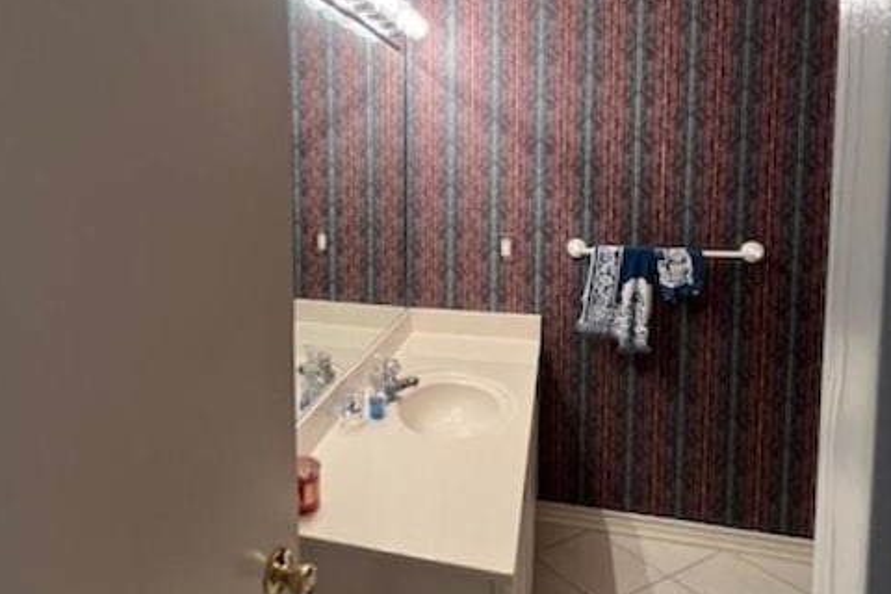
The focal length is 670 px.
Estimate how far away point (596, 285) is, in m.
2.44
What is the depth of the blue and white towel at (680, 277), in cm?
238.3
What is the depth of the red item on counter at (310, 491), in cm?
136.6
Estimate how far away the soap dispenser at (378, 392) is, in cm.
196.2
